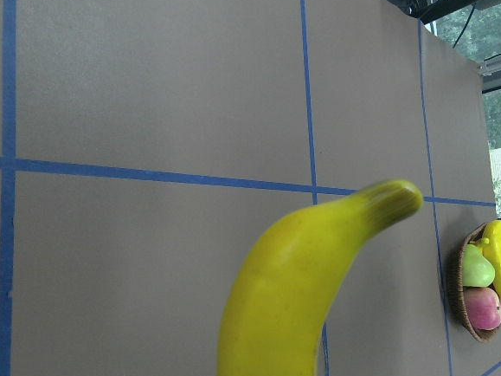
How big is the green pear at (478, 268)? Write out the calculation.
Physical span ~ 7.6 cm
Edges: (478, 249), (478, 286)
Apparent span = 286 - 249 = 37 px
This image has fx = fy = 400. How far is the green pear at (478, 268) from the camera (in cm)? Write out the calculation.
Distance from the camera = focal length * physical span / apparent span = 400 * 7.6 / 37 = 82.2 cm
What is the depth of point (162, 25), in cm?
43.5
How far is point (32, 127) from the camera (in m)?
0.336
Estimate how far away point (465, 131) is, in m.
1.004
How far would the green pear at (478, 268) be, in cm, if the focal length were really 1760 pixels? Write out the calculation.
Distance from the camera = focal length * physical span / apparent span = 1760 * 7.6 / 37 = 361.5 cm
